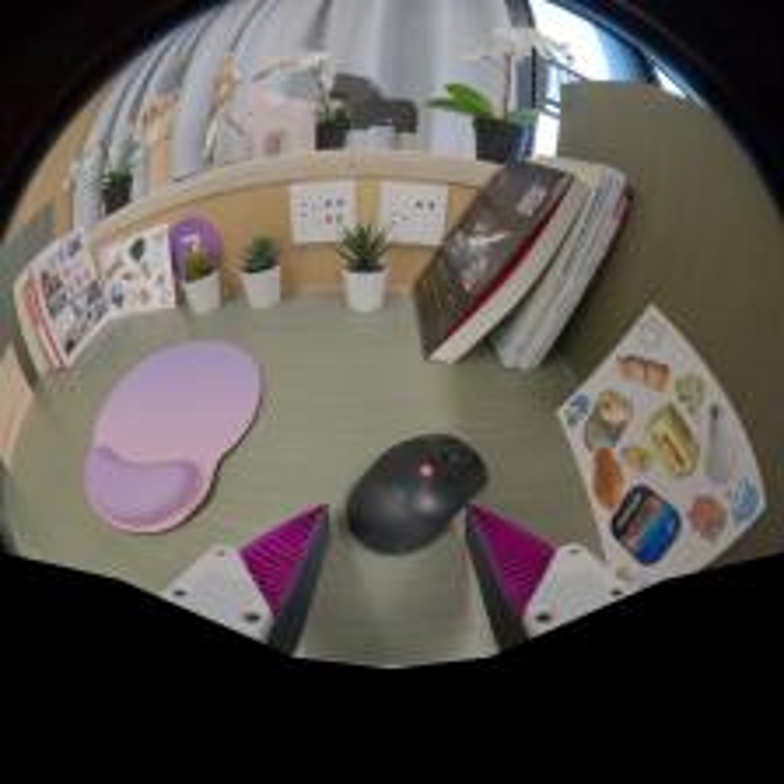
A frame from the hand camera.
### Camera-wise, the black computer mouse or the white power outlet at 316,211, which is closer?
black computer mouse

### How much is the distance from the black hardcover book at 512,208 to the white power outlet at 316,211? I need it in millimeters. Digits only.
250

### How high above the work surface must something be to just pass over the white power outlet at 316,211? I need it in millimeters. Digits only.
157

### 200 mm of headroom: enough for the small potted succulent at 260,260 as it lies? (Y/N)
Y

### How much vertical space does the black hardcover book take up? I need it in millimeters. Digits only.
212

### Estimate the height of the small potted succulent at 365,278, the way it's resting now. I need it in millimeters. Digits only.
100

